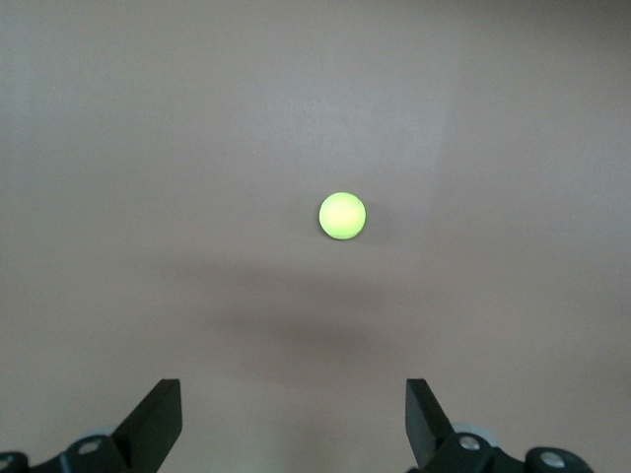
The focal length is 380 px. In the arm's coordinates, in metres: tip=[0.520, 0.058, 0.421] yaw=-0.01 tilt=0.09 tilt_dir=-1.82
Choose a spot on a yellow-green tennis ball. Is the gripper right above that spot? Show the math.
Yellow-green tennis ball: at (342, 212)
Going straight down, the gripper lands at: (317, 234)
Offset right in the picture ~ 0.037 m
Offset up in the picture ~ 0.037 m
Picture right, in the arm's axes = (cos(yaw), sin(yaw)) = (cos(-0.01), sin(-0.01)) = (1.000, -0.010)
Picture up, in the arm's axes = (-sin(yaw), cos(yaw)) = (0.010, 1.000)
Move = offset right * picture right + offset up * picture up = 0.037 * (1.000, -0.010) + 0.037 * (0.010, 1.000) = (0.037, 0.037) m
Target = tip + move = (0.520, 0.058) + (0.037, 0.037) = (0.557, 0.095) m
Distance to move = sqrt(0.037**2 + 0.037**2) = 0.052 m
Lined up (within 0.02 m)? 0.052 >= 0.02, so no
